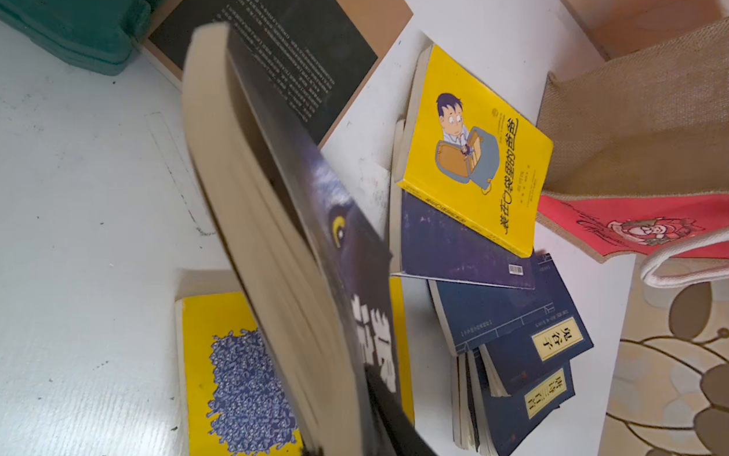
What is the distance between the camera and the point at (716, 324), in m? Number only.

0.685

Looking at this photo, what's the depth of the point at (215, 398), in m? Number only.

0.270

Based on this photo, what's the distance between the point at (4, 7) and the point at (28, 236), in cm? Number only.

12.0

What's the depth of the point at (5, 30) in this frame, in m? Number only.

0.232

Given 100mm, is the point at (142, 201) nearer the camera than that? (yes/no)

no

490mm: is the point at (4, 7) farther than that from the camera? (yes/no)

no

